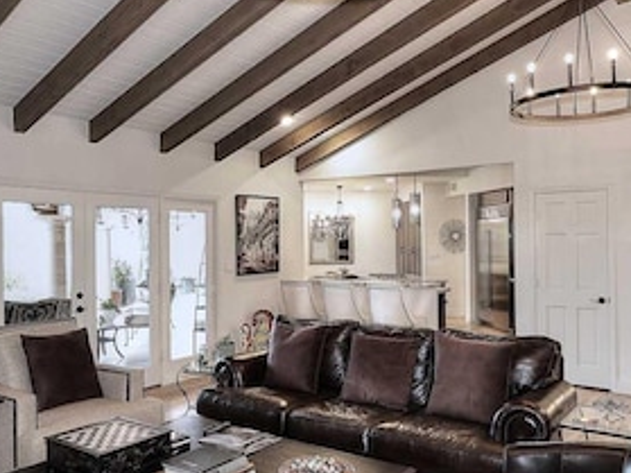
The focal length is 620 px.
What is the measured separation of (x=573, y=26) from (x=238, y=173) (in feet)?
13.1

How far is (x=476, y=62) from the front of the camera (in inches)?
272

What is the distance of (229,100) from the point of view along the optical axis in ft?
19.6

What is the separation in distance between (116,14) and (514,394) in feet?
11.6

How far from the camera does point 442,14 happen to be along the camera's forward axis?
5.35 meters

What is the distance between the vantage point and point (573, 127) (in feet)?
21.5

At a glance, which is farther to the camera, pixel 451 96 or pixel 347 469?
pixel 451 96

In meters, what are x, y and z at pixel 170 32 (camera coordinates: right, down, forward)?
(-1.13, -1.58, 4.78)

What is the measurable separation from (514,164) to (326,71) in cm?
230

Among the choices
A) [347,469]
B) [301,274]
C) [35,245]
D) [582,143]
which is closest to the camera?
[347,469]

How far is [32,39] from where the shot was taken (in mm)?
4404

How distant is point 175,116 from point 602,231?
4.47 metres

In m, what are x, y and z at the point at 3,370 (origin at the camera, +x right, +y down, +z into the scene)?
(-1.92, 0.81, 3.75)

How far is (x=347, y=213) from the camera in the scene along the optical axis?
34.9ft

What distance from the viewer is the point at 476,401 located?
372 centimetres

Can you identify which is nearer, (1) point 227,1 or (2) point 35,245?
(1) point 227,1

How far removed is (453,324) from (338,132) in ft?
12.5

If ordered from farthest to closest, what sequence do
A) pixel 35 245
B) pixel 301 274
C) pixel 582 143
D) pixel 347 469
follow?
pixel 301 274 → pixel 582 143 → pixel 35 245 → pixel 347 469

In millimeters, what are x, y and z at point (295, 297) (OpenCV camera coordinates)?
(-284, 792, 8163)

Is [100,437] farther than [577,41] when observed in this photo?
No

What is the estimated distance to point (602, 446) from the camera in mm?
2476

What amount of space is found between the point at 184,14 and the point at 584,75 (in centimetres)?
416

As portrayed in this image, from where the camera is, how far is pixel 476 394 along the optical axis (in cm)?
374
